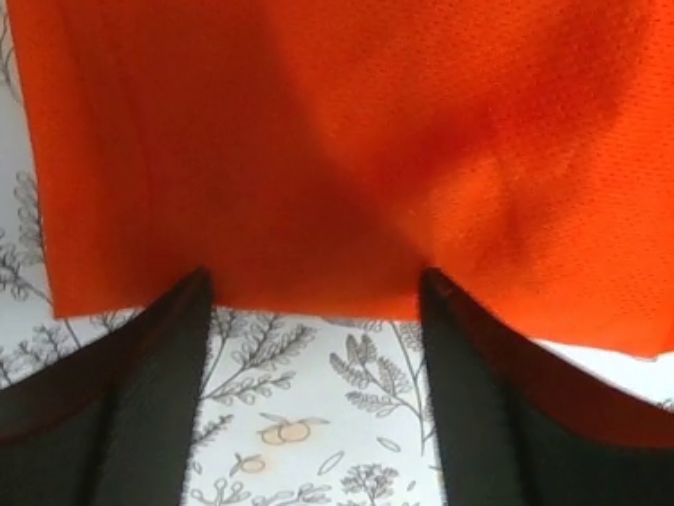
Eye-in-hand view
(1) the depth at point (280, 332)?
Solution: 167 mm or so.
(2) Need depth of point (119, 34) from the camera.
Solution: 107 mm, roughly.
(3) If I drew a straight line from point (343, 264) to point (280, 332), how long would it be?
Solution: I get 32 mm.
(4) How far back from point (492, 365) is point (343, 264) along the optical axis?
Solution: 51 mm.
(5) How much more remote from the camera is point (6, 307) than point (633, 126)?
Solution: By about 28 mm.
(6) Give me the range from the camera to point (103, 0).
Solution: Its depth is about 103 mm.
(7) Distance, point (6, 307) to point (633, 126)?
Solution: That's roughly 130 mm.
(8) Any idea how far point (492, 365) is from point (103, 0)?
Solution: Close to 77 mm.
